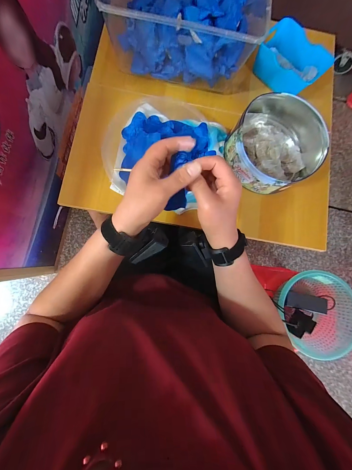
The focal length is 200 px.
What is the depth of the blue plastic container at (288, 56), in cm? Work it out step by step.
Endpoints: (270, 30), (321, 76)
Real size ≈ 16.1 cm
Size in pixels = √((321 − 270)² + (76 − 30)²) = 69 px
Depth = focal length × real size / size in pixels = 200 × 16.1 / 69 = 46.7 cm
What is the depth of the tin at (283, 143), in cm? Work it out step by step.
Endpoints: (224, 143), (330, 143)
Real size ≈ 23.1 cm
Size in pixels = 330 − 224 = 106 px
Depth = focal length × real size / size in pixels = 200 × 23.1 / 106 = 43.6 cm
